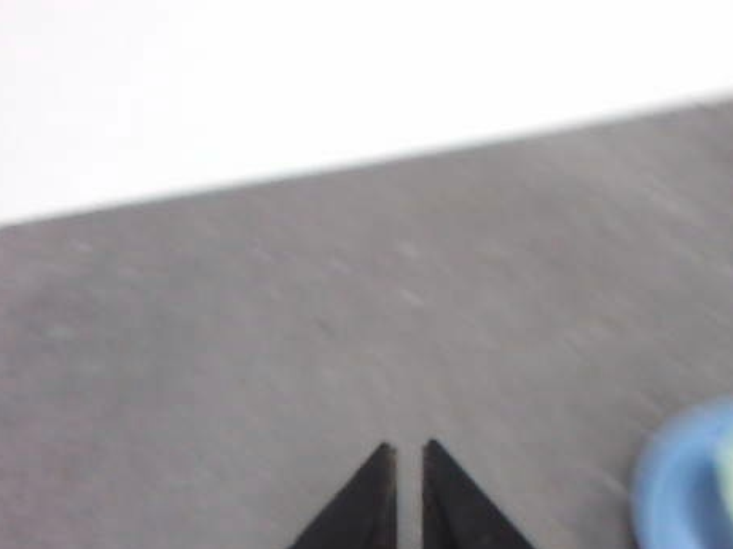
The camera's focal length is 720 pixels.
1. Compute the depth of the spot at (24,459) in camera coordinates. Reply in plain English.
From where the picture was taken, the spot at (24,459) is about 49.7 centimeters away.
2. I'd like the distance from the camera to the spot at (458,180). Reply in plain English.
Along the camera's viewing axis, the spot at (458,180) is 76.4 centimeters out.
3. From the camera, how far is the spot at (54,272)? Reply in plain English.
Looking through the camera, the spot at (54,272) is about 69.2 centimeters away.
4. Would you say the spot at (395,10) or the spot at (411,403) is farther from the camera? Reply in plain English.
Of the pair the spot at (395,10) and the spot at (411,403), the one farther out is the spot at (395,10).
